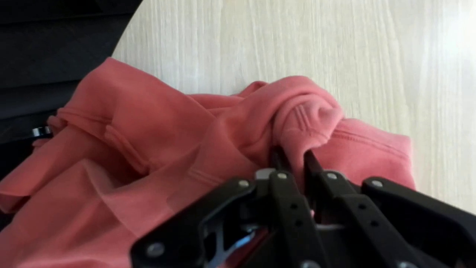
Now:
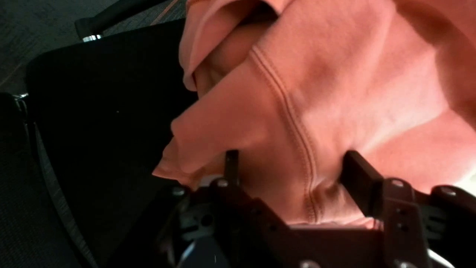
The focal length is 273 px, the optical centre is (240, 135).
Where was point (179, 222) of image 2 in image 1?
on the gripper
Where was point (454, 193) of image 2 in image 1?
on the gripper
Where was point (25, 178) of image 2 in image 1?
out of view
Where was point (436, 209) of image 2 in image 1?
on the gripper
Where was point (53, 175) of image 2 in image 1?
out of view
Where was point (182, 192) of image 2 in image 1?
on the gripper
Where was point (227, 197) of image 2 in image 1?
on the gripper
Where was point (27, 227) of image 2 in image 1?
out of view
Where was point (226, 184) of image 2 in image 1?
on the gripper
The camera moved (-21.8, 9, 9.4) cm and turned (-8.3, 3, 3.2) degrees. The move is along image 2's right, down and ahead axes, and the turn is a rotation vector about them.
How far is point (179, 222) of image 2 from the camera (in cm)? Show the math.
Match in image 1: it moves with the camera, so can't triangulate
Depth ≈ 10.5 cm
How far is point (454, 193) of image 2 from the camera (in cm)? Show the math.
Match in image 1: it moves with the camera, so can't triangulate
Depth ≈ 11.1 cm
